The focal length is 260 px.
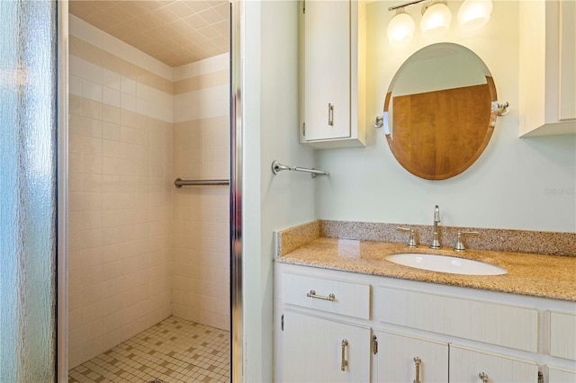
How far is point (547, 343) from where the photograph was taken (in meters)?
0.76

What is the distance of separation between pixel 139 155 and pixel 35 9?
143 centimetres

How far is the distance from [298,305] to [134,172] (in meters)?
1.48

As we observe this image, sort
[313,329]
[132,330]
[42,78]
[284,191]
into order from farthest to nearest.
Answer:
[132,330] → [284,191] → [313,329] → [42,78]

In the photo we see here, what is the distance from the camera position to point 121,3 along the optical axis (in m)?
1.46

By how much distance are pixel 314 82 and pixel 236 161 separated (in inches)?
22.8

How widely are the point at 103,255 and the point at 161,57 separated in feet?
4.71

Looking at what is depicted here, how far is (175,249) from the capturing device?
208 centimetres

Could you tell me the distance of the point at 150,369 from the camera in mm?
1574

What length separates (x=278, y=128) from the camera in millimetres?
1218

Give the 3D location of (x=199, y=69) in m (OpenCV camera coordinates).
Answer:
(-0.68, -0.93, 2.02)

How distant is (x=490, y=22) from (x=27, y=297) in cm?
193

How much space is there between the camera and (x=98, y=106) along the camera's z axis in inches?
64.0

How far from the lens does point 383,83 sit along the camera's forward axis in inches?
56.5

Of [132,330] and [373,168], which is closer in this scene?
[373,168]

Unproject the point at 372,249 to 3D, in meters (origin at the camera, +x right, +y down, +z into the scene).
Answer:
(0.41, 0.28, 1.28)

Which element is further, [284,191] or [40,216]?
[284,191]

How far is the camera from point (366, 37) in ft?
4.78

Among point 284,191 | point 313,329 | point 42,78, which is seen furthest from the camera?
point 284,191

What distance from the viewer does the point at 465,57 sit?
4.18 feet

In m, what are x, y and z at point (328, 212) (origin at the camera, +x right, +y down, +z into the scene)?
(0.24, 0.13, 1.58)

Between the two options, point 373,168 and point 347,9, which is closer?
point 347,9

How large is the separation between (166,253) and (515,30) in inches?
97.2
